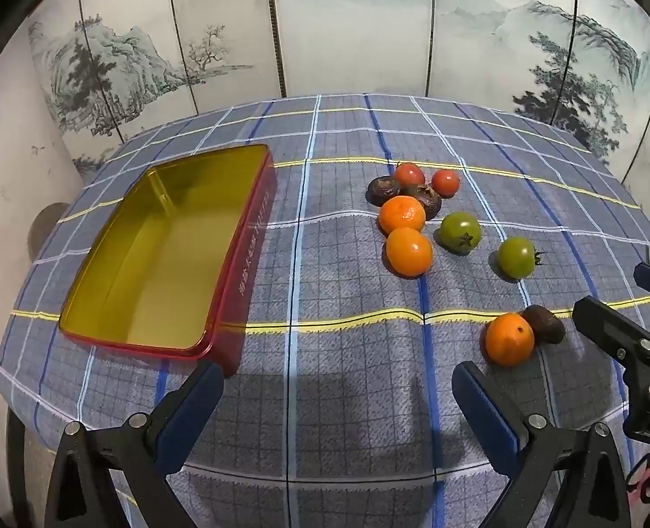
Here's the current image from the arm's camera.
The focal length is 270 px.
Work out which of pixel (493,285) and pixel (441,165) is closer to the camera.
pixel (493,285)

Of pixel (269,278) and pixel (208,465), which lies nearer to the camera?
pixel (208,465)

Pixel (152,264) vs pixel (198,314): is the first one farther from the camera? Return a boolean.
true

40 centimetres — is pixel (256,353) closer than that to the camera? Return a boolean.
true

